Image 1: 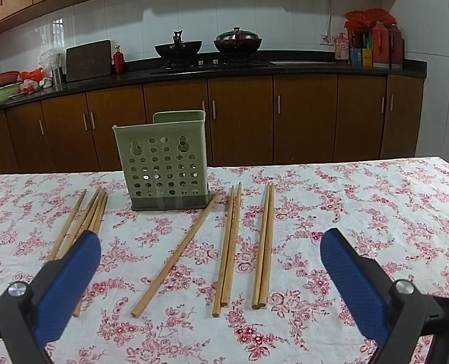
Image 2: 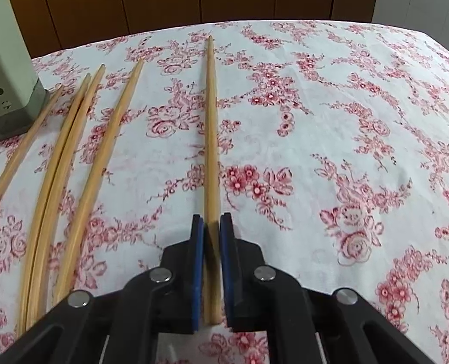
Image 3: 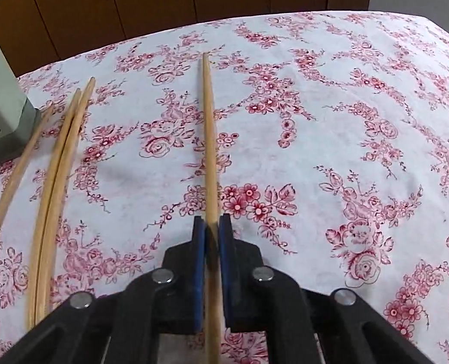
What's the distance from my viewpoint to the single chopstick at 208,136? Around 6.7 inches.
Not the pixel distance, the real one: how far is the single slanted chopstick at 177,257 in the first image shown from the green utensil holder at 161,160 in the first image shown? It comes to 5.7 inches.
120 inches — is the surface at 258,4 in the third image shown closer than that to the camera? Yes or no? yes
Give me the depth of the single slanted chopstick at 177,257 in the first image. The depth is 12.6 inches.
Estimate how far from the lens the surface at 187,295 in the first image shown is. I'd estimate 10.6 inches.
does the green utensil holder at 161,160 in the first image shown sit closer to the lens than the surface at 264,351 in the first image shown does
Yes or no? no
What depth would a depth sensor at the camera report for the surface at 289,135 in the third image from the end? I'd say 63.2 inches.
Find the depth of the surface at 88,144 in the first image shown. It's 62.2 inches away.
